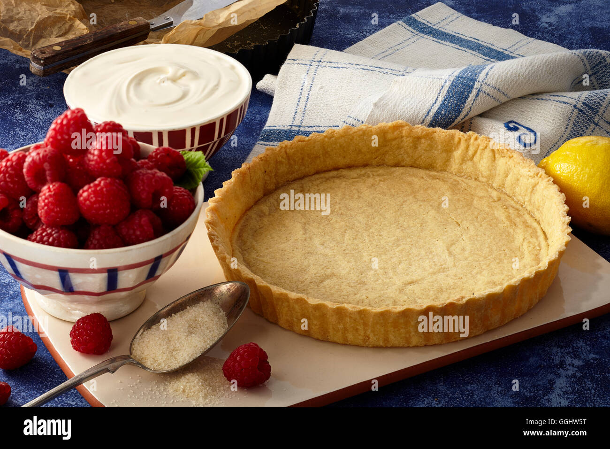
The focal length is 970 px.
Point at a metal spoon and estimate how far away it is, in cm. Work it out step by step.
Location: (215, 294)
Edge pixels: (21, 406), (246, 286)
Apparent span = sqrt((246 - 21)**2 + (406 - 286)**2) = 255 px
True span ~ 13.4 cm
Depth = focal length * true span / apparent span = 970 * 13.4 / 255 = 51.0 cm
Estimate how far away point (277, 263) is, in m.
0.548
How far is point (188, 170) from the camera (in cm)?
50.0
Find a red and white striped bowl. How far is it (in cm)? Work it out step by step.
Location: (191, 130)
Edge pixels: (71, 108), (243, 119)
Apparent span = sqrt((243 - 71)**2 + (119 - 108)**2) = 172 px
True span ~ 10.5 cm
Depth = focal length * true span / apparent span = 970 * 10.5 / 172 = 59.2 cm
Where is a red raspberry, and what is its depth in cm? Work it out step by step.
Location: (104, 201)
Edge pixels: (78, 203), (128, 199)
Apparent span = sqrt((128 - 78)**2 + (203 - 199)**2) = 50 px
True span ~ 2.4 cm
Depth = focal length * true span / apparent span = 970 * 2.4 / 50 = 46.6 cm
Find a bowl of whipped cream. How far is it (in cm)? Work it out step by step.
Location: (164, 93)
Edge pixels: (65, 82), (246, 104)
Apparent span = sqrt((246 - 65)**2 + (104 - 82)**2) = 182 px
True span ~ 11.4 cm
Depth = focal length * true span / apparent span = 970 * 11.4 / 182 = 60.8 cm
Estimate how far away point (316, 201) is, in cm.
59.7
